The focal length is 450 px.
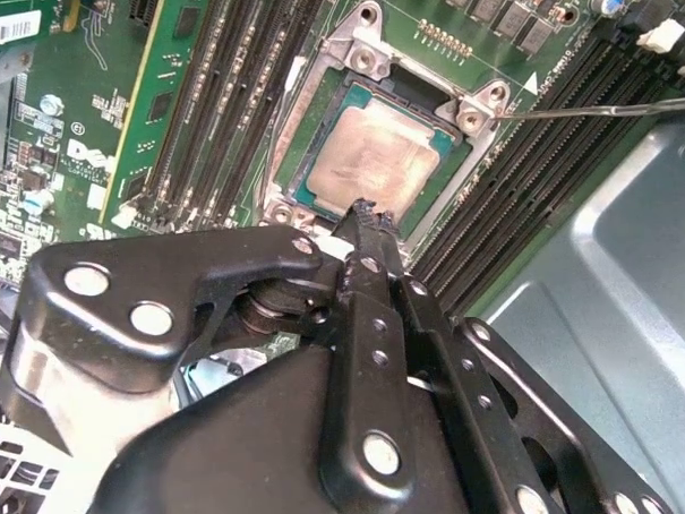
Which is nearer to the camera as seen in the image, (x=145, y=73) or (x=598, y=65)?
(x=145, y=73)

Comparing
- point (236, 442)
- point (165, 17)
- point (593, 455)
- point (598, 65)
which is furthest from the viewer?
point (598, 65)

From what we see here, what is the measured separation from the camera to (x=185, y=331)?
6.9cm

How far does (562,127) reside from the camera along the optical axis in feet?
0.571

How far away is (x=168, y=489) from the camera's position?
50 millimetres

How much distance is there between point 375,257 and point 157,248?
0.064 meters

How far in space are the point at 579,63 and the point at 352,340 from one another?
0.141 meters

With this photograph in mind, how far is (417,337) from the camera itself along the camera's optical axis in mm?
105

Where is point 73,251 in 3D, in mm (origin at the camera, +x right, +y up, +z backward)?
(-43, 1, -70)

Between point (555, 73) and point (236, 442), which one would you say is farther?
point (555, 73)

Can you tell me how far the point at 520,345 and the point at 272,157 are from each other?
0.135 metres

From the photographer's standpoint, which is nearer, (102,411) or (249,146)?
(102,411)

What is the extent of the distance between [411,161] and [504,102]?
0.134 feet

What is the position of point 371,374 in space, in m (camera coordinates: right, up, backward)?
(0.005, -0.020, -0.076)

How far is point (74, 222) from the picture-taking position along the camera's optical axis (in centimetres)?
19.9

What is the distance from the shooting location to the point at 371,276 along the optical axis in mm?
117

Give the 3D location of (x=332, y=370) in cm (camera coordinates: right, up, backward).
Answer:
(-0.2, -2.0, -8.0)

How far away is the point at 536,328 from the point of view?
195 mm

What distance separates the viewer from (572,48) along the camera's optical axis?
0.161m

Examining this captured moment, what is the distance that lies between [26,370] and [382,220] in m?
0.113

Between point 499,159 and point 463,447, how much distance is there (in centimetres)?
13.8

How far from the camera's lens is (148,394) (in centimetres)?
6.6

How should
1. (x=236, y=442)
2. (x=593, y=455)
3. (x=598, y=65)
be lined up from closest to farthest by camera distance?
(x=236, y=442) < (x=593, y=455) < (x=598, y=65)
